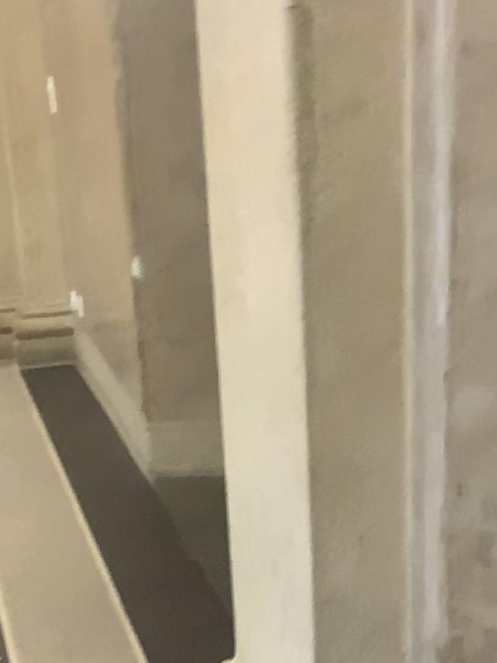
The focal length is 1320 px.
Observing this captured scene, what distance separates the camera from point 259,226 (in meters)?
2.04

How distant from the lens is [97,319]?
4.94 metres

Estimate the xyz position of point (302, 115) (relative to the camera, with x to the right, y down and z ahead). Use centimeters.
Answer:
(7, -29, 186)

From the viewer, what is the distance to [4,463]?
477cm

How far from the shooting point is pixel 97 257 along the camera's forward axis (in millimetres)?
4844

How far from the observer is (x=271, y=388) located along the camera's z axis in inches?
81.0

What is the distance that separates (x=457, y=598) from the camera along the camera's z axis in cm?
197

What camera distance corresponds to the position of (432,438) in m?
1.92

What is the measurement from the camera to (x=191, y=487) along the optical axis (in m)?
4.37

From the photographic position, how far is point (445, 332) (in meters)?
1.88

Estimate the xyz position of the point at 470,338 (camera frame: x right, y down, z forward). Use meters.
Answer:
(0.31, 0.01, 1.88)
